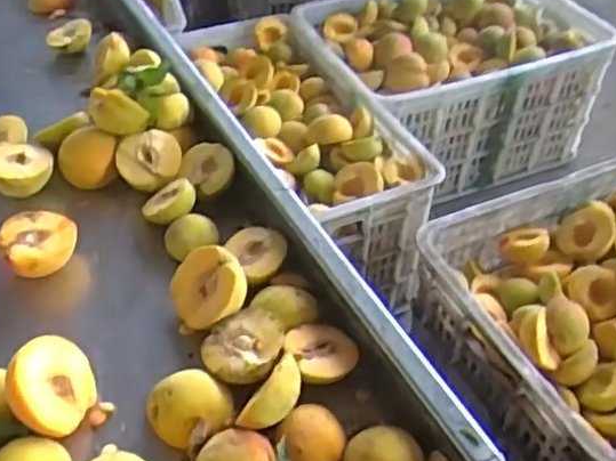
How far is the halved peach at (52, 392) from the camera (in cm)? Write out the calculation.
Edges: (52, 334), (52, 437)
True span ≈ 7.6 cm
Span in the image = 437 − 334 = 103 px
Focal length ≈ 690 px
Depth = focal length × true span ÷ span in the image = 690 × 7.6 ÷ 103 = 50.9 cm
